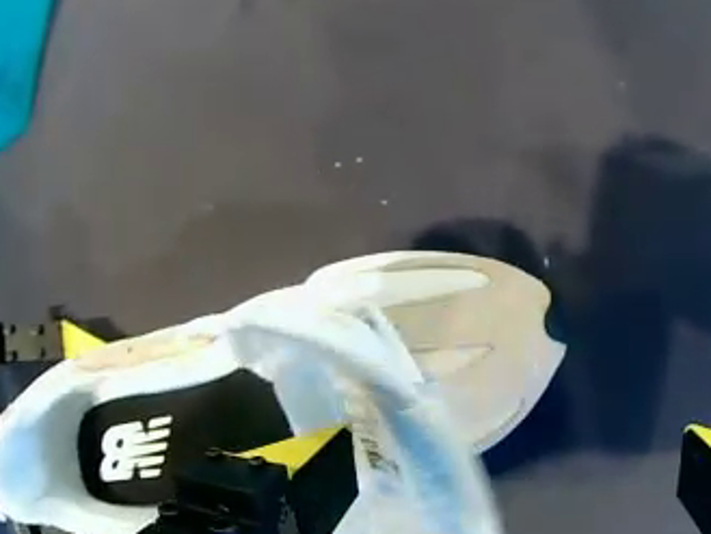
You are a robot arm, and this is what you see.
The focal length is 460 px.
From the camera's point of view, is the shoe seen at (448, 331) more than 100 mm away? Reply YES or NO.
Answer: YES
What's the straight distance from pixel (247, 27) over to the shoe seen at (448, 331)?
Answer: 221 mm
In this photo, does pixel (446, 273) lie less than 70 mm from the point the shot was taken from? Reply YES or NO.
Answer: NO
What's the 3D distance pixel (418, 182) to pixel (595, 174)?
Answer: 97 mm
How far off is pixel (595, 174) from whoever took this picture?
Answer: 217 mm
